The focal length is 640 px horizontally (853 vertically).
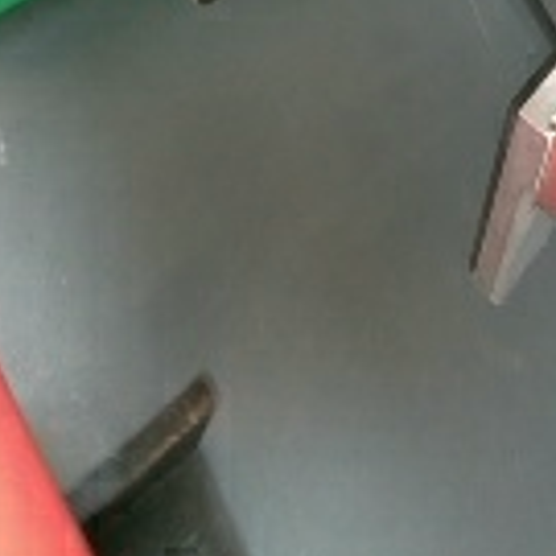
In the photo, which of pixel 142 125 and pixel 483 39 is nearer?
pixel 142 125

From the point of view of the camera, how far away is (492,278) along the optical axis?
0.12 meters

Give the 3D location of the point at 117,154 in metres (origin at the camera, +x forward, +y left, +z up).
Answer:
(0.238, 0.059, 0.034)

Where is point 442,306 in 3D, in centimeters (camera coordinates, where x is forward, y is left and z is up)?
(24.9, -6.5, -0.8)

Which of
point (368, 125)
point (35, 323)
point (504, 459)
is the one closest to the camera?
point (35, 323)

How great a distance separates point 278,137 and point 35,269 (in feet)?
0.31

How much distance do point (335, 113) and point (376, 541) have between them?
0.12 meters

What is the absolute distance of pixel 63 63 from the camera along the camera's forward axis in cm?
24.2

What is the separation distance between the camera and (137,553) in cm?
20.3

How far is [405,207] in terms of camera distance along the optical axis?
25.6cm

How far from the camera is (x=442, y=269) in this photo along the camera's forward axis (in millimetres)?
253

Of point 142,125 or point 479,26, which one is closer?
point 142,125

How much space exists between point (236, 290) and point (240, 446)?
0.04 metres

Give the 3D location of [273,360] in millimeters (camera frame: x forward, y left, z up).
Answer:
(232, 1, -22)

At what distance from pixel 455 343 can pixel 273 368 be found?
7.2 centimetres

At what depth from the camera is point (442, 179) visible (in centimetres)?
26.2

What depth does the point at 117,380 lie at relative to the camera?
0.22 meters

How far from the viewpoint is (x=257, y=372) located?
23.0cm

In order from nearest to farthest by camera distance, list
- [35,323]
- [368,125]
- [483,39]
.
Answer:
1. [35,323]
2. [368,125]
3. [483,39]

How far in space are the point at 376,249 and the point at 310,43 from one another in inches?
2.82

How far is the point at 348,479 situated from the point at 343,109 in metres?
0.11

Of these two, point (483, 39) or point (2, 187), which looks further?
point (483, 39)

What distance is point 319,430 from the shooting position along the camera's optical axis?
23.0 centimetres
